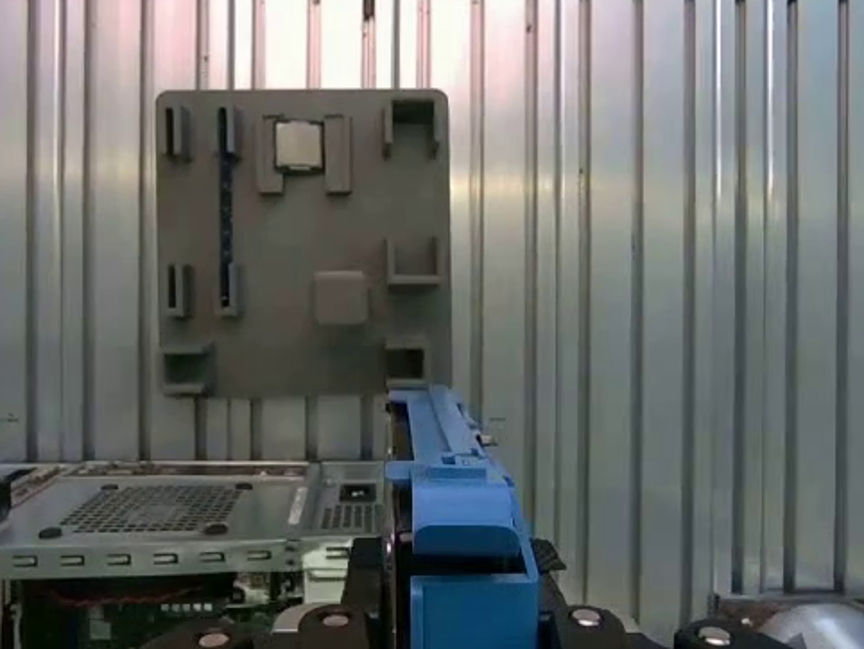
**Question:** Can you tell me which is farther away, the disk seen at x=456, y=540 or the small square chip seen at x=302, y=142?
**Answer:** the small square chip

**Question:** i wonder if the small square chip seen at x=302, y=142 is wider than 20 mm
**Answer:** yes

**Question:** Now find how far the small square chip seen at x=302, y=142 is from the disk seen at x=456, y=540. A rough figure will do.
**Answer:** 411 mm

